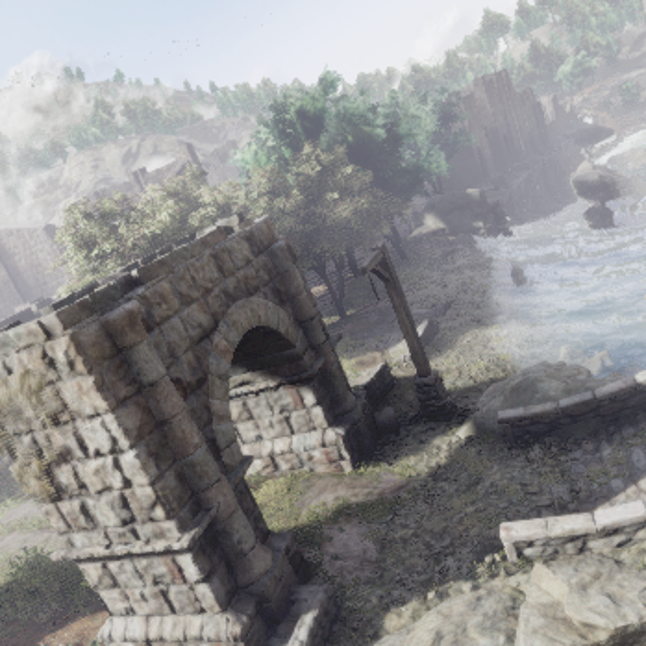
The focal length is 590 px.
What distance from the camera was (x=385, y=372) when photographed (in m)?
18.5

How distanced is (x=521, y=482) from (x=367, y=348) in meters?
12.0

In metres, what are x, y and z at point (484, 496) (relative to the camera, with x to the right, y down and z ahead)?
(3.08, 3.40, 11.43)

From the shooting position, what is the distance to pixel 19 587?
13.0 m

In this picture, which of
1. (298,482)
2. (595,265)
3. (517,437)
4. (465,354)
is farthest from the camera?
(595,265)

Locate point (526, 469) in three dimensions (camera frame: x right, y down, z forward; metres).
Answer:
(3.95, 2.90, 11.66)

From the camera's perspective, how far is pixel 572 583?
26.7 ft

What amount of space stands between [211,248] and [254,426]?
516 centimetres

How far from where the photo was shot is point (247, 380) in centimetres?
1406

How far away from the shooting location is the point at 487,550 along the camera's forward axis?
32.9 feet

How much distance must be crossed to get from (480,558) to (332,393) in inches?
216

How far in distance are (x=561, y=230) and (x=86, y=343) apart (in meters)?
39.1

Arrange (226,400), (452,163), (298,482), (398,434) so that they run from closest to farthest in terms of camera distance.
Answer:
(226,400) < (298,482) < (398,434) < (452,163)

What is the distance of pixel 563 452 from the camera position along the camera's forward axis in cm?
1191

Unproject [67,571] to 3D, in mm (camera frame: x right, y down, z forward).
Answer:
(-6112, 5933, 13431)

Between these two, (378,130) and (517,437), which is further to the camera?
(378,130)

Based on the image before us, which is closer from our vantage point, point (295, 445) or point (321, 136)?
point (295, 445)

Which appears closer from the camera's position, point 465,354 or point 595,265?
point 465,354

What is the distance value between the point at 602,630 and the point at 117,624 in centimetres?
770

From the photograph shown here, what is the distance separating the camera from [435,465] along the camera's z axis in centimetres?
1335

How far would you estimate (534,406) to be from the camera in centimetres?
1267

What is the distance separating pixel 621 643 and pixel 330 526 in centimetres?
600

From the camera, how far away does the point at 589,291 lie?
2637 centimetres
